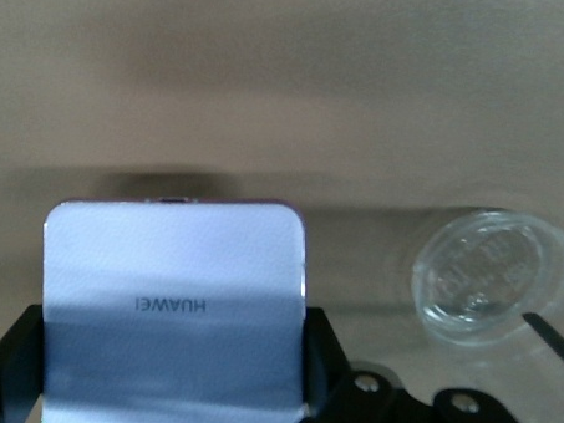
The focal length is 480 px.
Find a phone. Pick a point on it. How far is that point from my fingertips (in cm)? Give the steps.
Where the fingertips would meet: pixel (180, 324), depth ≈ 16.4 cm
Phone: pixel (174, 301), depth ≈ 13.5 cm
Ahead = object depth - fingertip depth = 13.5 - 16.4 = -2.9 cm
Right of the fingertips ≈ 0.0 cm
Down from the fingertips ≈ -1.7 cm
Straight-line distance = √(ahead² + right² + down²) = √((-2.9)² + 0.0² + (-1.7)²) = 3.4 cm
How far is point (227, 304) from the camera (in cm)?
13.4
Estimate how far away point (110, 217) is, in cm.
13.7
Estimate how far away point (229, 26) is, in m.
0.155
